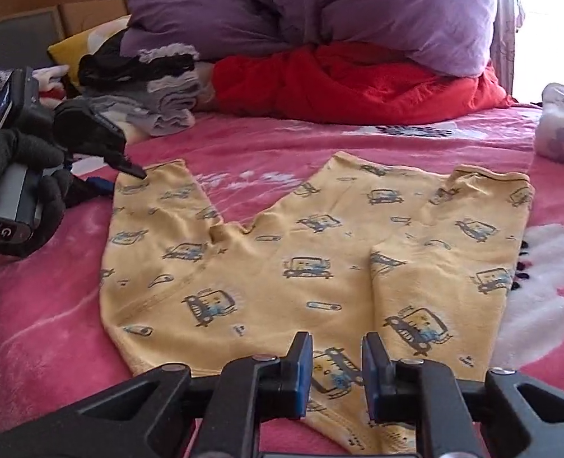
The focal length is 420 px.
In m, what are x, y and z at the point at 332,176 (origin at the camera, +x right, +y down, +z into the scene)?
(0.050, -0.053, 0.417)

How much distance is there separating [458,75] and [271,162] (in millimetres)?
463

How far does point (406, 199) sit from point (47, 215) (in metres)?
0.295

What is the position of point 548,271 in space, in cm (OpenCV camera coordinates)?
(18.3, 2.9, 24.6)

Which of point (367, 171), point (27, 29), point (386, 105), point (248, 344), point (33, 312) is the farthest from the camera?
point (27, 29)

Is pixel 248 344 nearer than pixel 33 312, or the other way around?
pixel 248 344

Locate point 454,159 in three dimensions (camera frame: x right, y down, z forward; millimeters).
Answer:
(200, -83, 455)

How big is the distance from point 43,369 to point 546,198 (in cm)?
42.5

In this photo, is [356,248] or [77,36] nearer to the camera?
[356,248]

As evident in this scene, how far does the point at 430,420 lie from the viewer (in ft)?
0.217

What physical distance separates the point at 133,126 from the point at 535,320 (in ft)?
1.901

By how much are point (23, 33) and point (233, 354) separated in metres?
1.211

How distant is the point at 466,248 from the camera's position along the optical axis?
275mm

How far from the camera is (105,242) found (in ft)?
1.107

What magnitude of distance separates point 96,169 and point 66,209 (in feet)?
0.425

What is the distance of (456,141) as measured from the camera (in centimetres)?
51.0

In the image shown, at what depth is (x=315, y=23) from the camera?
70.2 cm

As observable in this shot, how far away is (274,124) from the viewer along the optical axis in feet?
2.202

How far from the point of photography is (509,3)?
5.431 ft

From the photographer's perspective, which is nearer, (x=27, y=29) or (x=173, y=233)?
(x=173, y=233)

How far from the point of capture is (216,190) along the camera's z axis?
1.377 ft

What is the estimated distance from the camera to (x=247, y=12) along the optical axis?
79.0 centimetres

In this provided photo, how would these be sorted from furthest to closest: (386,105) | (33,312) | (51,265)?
(386,105) → (51,265) → (33,312)
